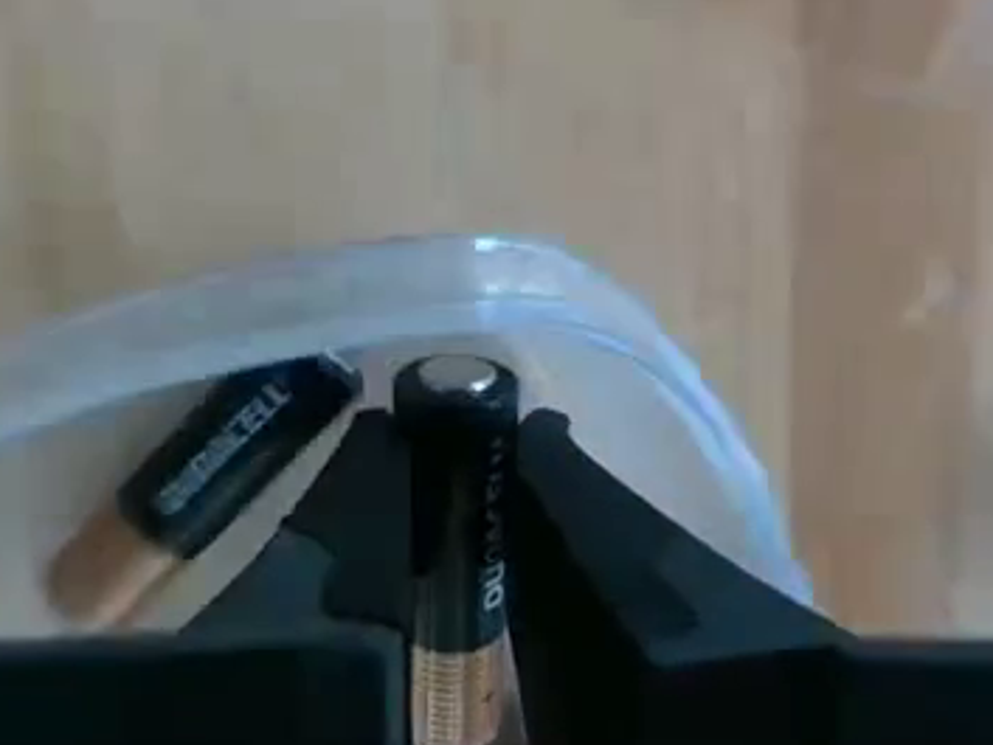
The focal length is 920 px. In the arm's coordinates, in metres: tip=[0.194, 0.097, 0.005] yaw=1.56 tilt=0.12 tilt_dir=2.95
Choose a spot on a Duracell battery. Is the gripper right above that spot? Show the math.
Duracell battery: pixel (268, 409)
Going straight down, the gripper lands at: (474, 454)
Error right in the image ≈ -0.025 m
Error up in the image ≈ 0.004 m
Image right, in the arm's axes = (cos(yaw), sin(yaw)) = (cos(1.56), sin(1.56)) = (0.011, 1.000)
Image up, in the arm's axes = (-sin(yaw), cos(yaw)) = (-1.000, 0.011)
Move = error right × image right + error up × image up = -0.025 × (0.011, 1.000) + 0.004 × (-1.000, 0.011) = (-0.004, -0.025) m
New position = tip + move = (0.194, 0.097) + (-0.004, -0.025) = (0.190, 0.072) m
Length of the move = √((-0.004)² + (-0.025)²) = 0.025 m
Lined up (within 0.02 m)? 0.025 ≥ 0.02, so no
